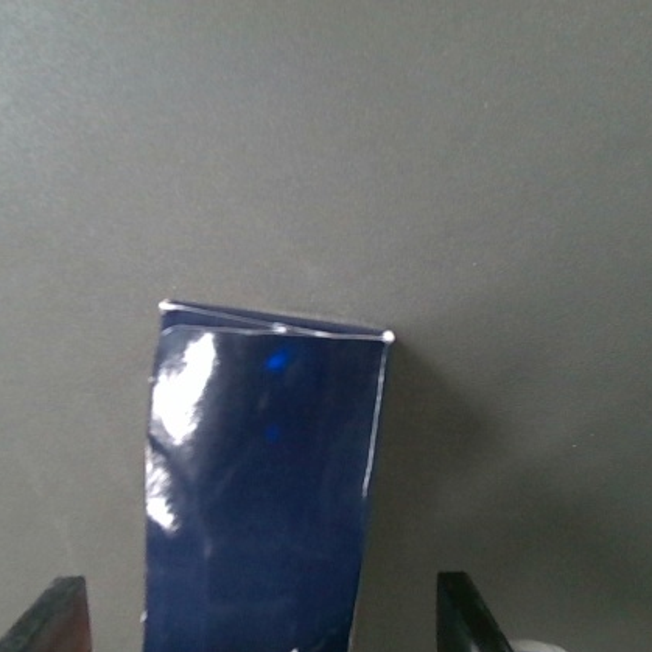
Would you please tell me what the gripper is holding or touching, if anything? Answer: Nothing, as far as can be seen.
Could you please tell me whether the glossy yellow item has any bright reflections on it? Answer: It does, but it's dark blue, not yellow.
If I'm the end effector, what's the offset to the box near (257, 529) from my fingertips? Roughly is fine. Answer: right by 0 cm, up by 3 cm, back by 3 cm
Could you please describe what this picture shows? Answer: A shiny dark blue box-like object with worn white edges sits against a plain grey surface, with the dark tips of a gripper visible at the bottom.
